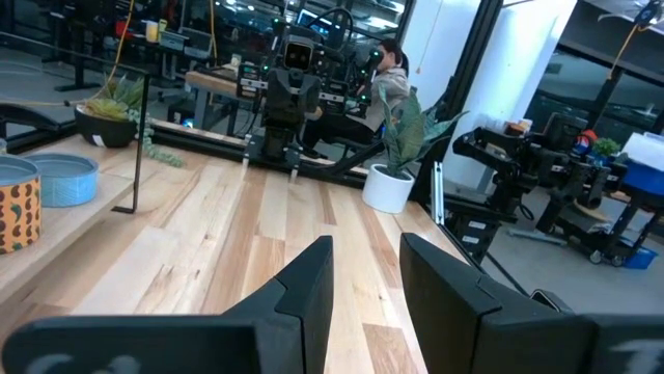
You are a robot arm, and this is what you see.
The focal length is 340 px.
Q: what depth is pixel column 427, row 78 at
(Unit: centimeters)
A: 332
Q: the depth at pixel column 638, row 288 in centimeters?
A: 314
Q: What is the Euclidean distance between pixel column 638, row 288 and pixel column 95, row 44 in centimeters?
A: 593
